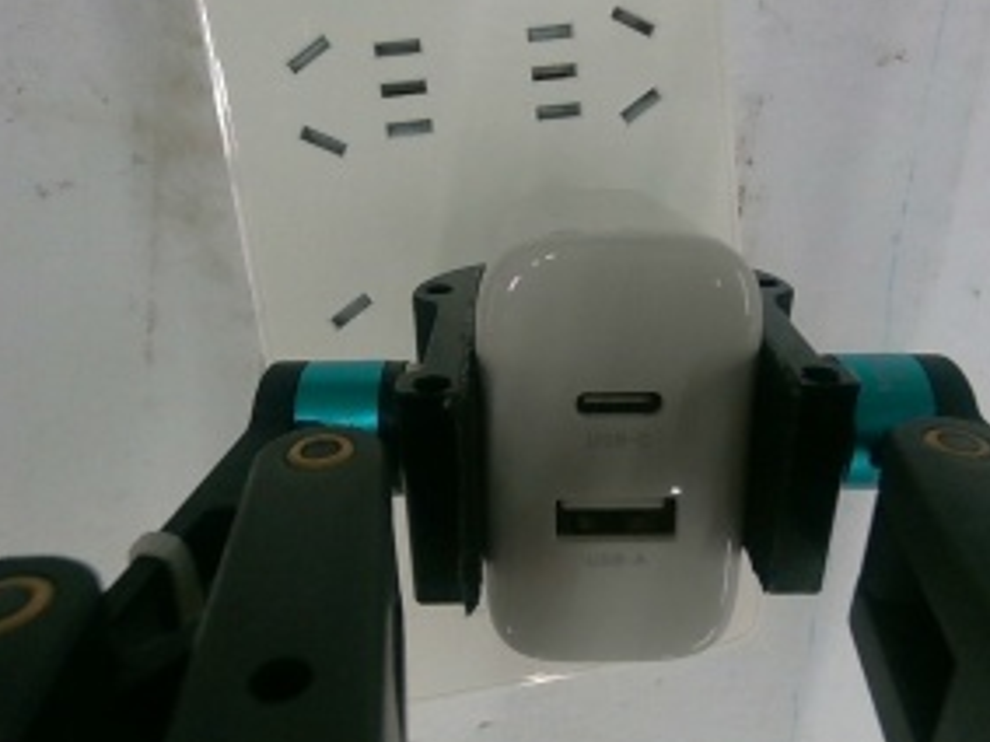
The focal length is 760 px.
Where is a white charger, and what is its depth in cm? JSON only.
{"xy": [620, 309], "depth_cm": 8.7}
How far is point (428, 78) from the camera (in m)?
0.125
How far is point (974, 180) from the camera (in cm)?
17.1
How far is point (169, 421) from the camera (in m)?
0.159
